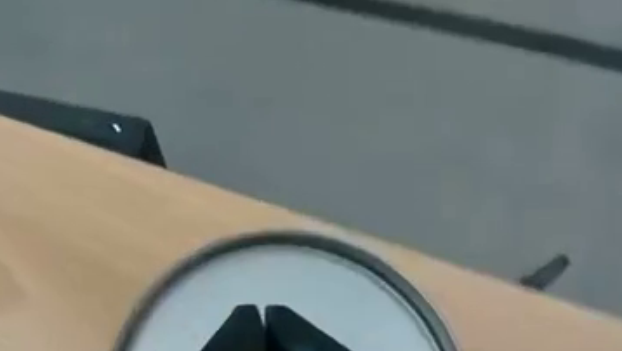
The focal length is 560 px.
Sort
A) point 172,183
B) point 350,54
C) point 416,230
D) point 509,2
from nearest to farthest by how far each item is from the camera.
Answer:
point 172,183
point 416,230
point 350,54
point 509,2

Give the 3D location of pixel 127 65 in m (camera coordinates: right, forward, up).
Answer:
(-0.491, 1.485, 0.295)

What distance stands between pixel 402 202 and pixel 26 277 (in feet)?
3.844

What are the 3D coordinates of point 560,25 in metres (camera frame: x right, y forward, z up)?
(0.627, 1.620, 0.380)

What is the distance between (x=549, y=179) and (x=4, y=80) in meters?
1.385

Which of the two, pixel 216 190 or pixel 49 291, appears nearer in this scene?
pixel 49 291

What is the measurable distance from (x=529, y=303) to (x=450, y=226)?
1.123m

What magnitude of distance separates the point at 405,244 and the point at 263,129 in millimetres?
436

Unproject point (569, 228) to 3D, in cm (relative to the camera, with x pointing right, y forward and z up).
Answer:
(55.2, 133.3, -12.0)

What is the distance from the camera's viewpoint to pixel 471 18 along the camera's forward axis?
5.289 ft

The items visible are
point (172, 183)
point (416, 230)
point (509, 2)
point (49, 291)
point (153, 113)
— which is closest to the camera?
point (49, 291)

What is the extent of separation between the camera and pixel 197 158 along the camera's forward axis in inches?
53.47

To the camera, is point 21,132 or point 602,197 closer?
point 21,132

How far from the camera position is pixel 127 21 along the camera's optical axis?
1555 mm

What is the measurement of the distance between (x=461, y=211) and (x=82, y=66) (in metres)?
1.024

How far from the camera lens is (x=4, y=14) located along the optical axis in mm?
1555

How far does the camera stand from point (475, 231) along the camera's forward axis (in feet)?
4.308

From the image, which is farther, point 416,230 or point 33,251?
point 416,230

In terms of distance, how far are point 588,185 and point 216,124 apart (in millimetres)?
862

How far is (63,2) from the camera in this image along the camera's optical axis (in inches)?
62.31

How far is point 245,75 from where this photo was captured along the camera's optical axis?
4.872ft

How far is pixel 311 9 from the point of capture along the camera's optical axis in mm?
1600

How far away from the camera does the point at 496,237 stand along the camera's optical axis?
1310mm
